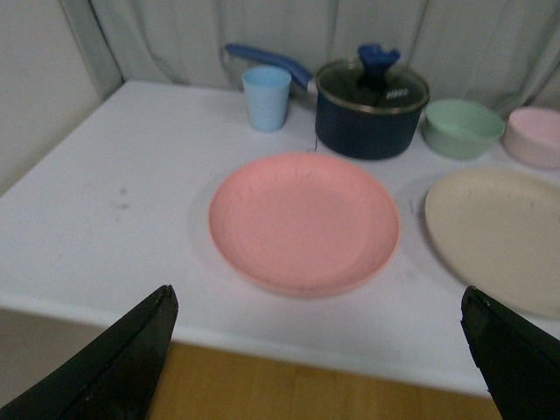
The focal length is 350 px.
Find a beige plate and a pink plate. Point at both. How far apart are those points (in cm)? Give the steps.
Beige plate: pixel (499, 232), depth ≈ 43.2 cm
Pink plate: pixel (303, 220), depth ≈ 44.8 cm
Gap across the image ≈ 24.4 cm
Depth gap = 44.8 − 43.2 = 1.6 cm
Distance = √(gap across the image² + depth gap²) = √(24.4² + 1.6²) = 24.5 cm
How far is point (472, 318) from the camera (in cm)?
9.5
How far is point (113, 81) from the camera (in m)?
0.669
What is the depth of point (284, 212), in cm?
45.5
